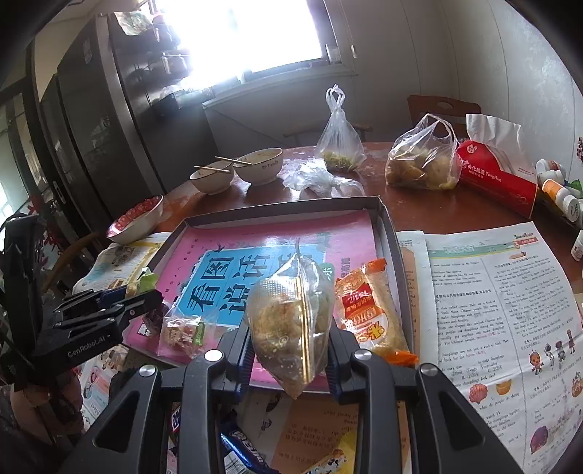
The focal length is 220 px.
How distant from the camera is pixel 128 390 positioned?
0.05m

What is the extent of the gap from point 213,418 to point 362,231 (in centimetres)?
24.0

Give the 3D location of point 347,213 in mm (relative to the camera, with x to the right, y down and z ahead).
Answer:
(75, -53, 276)

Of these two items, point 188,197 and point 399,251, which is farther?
point 188,197

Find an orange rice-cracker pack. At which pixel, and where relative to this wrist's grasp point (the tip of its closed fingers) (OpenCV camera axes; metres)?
[372,310], offset (0.056, 0.002, 0.015)

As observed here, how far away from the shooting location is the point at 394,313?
0.454 ft

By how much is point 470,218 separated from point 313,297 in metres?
0.31

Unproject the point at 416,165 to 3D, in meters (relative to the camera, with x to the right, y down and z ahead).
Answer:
(0.212, -0.149, 0.307)

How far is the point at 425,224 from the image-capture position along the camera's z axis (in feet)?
0.86

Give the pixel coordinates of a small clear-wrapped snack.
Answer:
(182, 334)

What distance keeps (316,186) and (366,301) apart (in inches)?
9.55

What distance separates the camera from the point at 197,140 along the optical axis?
1.06 metres

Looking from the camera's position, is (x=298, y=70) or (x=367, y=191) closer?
(x=367, y=191)

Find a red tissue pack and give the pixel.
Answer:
(496, 175)

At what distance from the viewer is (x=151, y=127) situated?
738 mm

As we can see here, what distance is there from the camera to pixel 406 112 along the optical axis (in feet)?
3.00

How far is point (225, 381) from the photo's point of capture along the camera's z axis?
6.9cm

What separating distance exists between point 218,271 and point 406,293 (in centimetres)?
21.1

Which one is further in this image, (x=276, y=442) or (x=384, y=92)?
(x=384, y=92)

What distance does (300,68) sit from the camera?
927mm
